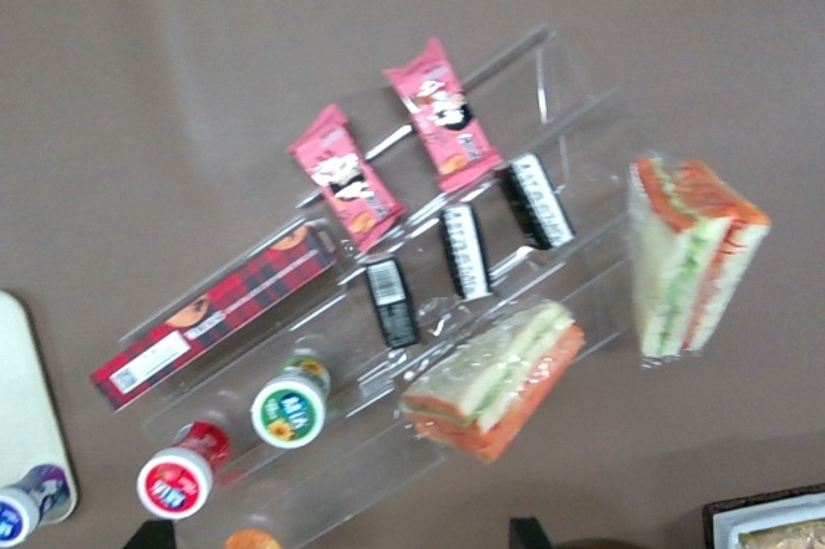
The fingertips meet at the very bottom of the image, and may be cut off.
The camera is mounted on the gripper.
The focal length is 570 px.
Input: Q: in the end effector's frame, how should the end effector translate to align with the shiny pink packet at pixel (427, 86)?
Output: 4.6 cm to the right, 21.9 cm up
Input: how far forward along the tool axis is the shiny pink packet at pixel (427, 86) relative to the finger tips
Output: about 36.6 cm
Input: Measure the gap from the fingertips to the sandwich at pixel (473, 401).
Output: about 20.6 cm
